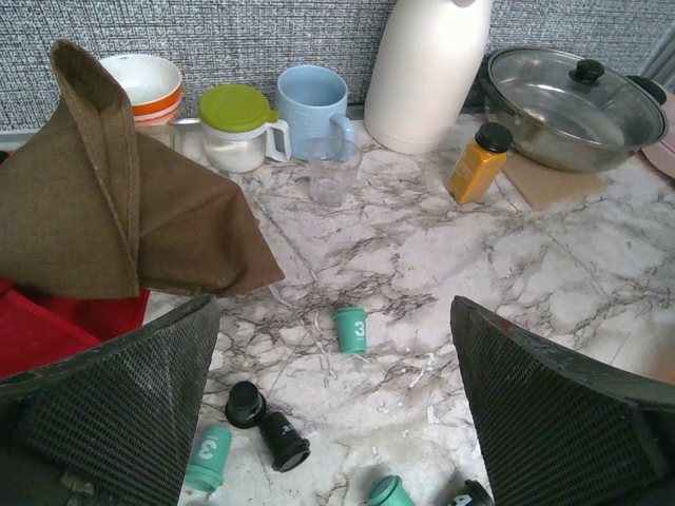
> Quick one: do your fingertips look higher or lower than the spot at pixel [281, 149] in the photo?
Lower
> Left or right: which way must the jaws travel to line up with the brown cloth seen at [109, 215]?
Left
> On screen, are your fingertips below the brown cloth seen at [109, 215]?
Yes
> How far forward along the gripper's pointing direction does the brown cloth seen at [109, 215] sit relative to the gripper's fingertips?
198 mm
